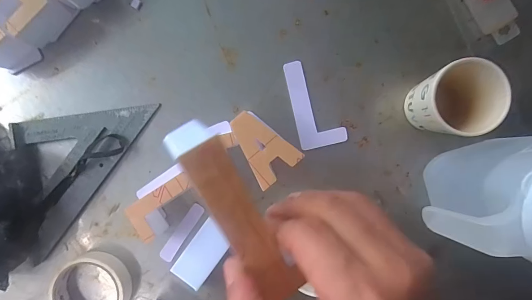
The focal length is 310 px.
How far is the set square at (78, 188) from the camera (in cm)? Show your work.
Edges: (9, 129), (160, 105)
Actual span ~ 19.2 cm
Span in pixels = sqrt((160 - 9)**2 + (129 - 105)**2) = 153 px
Depth = focal length * actual span / span in pixels = 310 * 19.2 / 153 = 38.9 cm
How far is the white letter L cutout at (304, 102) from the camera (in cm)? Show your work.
Edges: (298, 60), (318, 148)
Actual span ~ 11.1 cm
Span in pixels = sqrt((318 - 298)**2 + (148 - 60)**2) = 90 px
Depth = focal length * actual span / span in pixels = 310 * 11.1 / 90 = 38.2 cm
